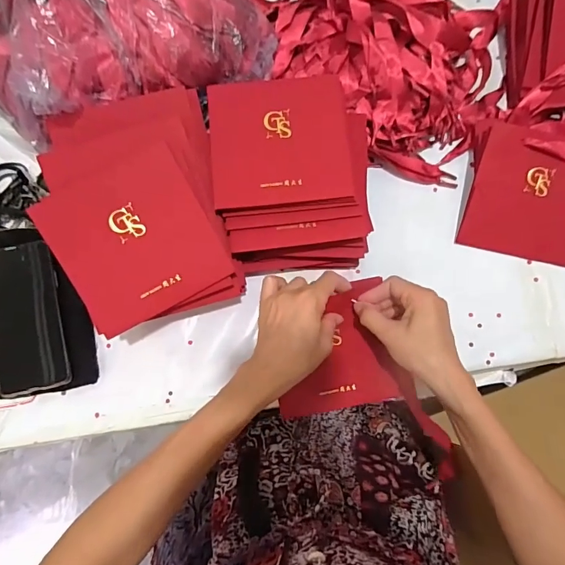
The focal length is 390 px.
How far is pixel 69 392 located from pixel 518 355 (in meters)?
0.521

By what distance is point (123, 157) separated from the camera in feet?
1.246

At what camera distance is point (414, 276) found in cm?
48.4

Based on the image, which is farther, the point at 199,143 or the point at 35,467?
the point at 35,467

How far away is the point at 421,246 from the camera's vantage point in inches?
19.17

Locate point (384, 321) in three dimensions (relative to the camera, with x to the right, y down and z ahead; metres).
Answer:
(0.102, 0.039, 0.387)

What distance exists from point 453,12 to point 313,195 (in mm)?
375

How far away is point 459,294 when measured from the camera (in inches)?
18.30

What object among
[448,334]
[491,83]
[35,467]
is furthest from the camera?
[35,467]

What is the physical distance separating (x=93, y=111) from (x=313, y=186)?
226 mm

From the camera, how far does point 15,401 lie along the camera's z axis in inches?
18.00

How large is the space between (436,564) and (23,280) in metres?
0.567

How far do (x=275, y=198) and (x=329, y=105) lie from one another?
0.375ft

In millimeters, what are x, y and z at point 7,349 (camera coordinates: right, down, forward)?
(-321, 79, 464)

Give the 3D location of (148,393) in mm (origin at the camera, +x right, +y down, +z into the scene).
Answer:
(-154, 128, 453)

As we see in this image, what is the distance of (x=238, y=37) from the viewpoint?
1.334ft

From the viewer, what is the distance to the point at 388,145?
0.480 metres

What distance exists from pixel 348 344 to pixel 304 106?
262 mm

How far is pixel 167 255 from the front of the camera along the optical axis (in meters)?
0.384

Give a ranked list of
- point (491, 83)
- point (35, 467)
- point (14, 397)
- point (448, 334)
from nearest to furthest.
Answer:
point (448, 334) < point (14, 397) < point (491, 83) < point (35, 467)

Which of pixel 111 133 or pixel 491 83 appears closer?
pixel 111 133

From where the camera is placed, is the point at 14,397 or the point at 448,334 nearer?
the point at 448,334

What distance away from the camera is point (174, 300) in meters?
0.386
